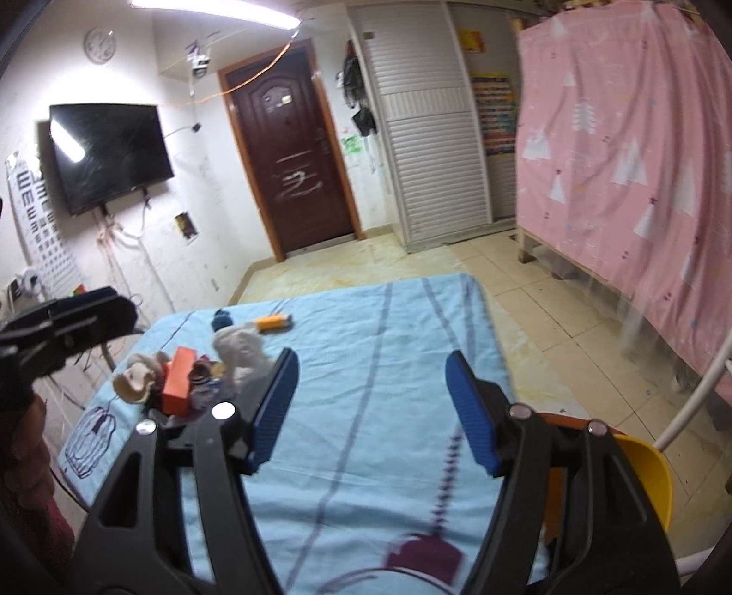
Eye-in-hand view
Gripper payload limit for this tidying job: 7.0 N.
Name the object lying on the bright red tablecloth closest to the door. The tablecloth is light blue, not red; an orange tube-like item and a dark blue item are at the far end of the pile.
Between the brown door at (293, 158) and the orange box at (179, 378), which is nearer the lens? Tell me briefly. That would be the orange box.
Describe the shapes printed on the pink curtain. white triangles and tree shapes
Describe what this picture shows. A two-fingered gripper is held over a cloth-covered table with a small pile of objects on its left side, in a room with a wall-mounted TV, a door and a curtained bed frame.
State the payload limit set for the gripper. 7.0 N
